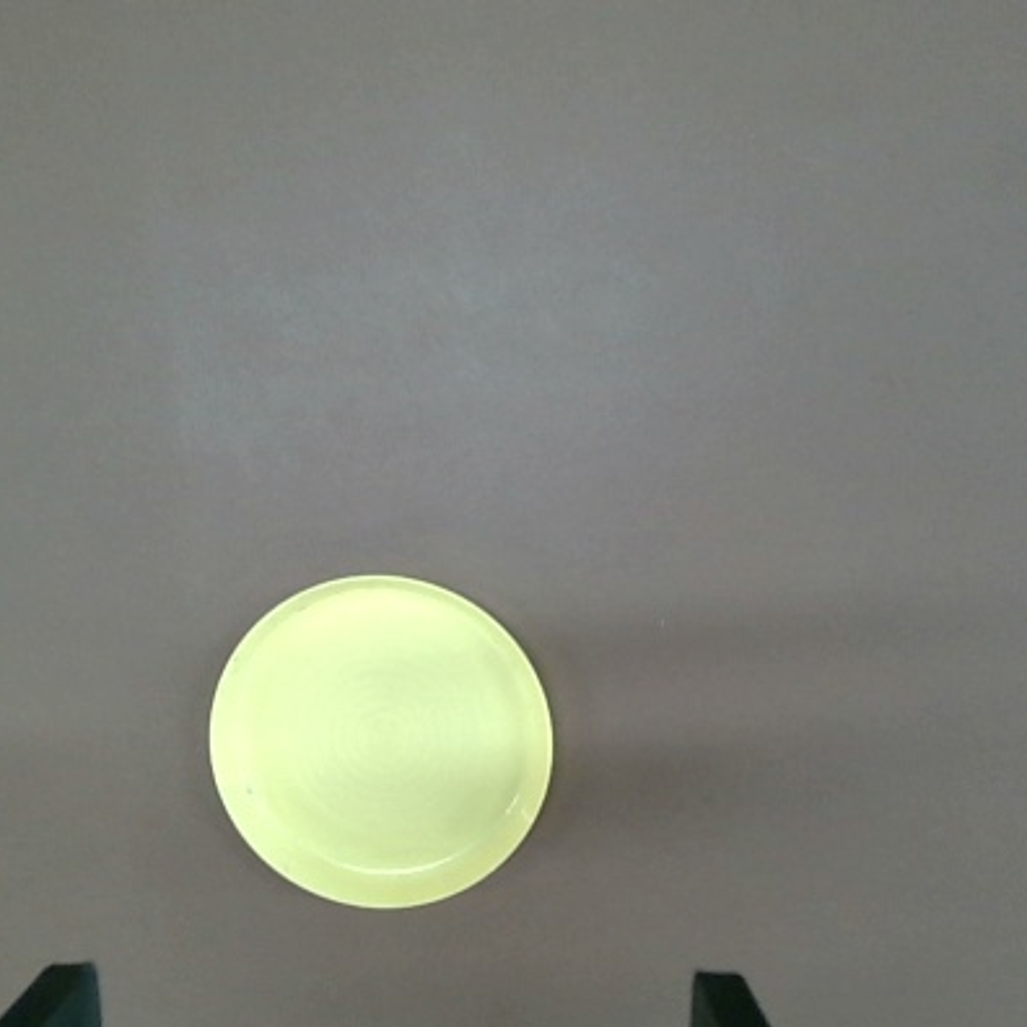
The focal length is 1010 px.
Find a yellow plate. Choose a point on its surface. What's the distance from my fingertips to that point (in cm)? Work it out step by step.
Where the fingertips would meet: at (404, 991), depth: about 16.4 cm
Yellow plate: at (379, 714), depth: about 55.1 cm
Ahead = object depth - fingertip depth = 55.1 - 16.4 = 38.7 cm
Right of the fingertips: about -3.9 cm
Down from the fingertips: about -1.2 cm
Distance = sqrt(ahead^2 + right^2 + down^2) = sqrt(38.7^2 + (-3.9)^2 + (-1.2)^2) = 38.9 cm
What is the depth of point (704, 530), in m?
0.532
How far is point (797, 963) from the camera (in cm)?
56.8
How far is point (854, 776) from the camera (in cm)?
54.9
